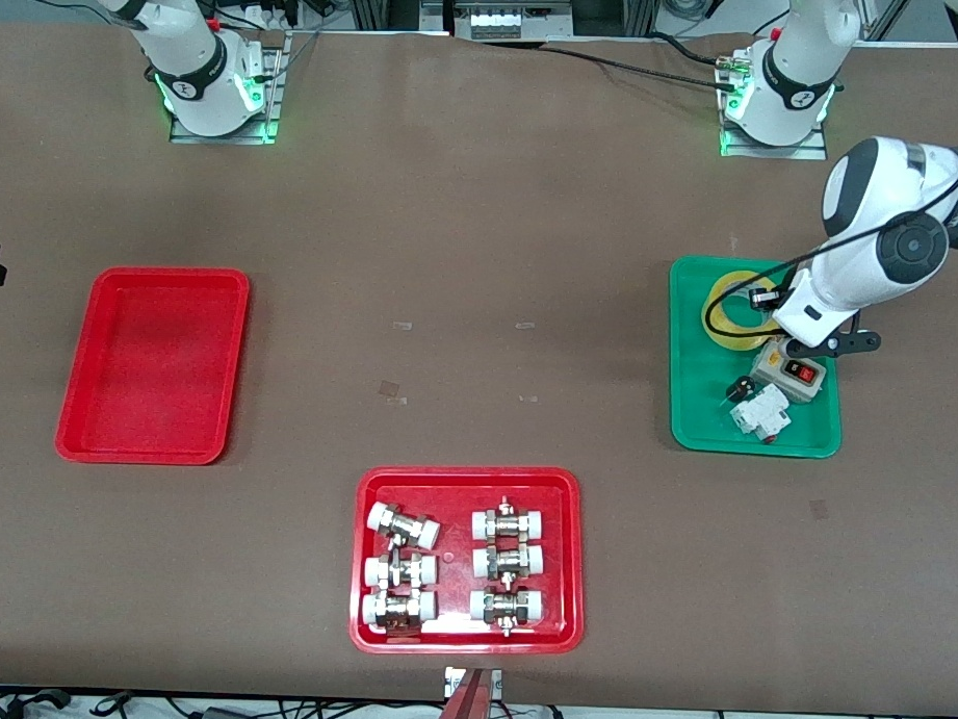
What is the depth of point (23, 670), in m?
0.97
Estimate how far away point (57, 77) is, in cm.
131.1
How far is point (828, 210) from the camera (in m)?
0.74
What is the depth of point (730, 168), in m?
1.24
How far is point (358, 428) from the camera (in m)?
1.09
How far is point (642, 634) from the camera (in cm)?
99.0
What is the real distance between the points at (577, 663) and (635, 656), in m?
0.08
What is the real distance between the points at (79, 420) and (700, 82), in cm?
125.7
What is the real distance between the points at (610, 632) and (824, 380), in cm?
51.3
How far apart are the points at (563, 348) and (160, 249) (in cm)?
72.8
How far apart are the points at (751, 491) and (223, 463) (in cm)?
82.8
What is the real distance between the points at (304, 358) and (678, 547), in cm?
67.1
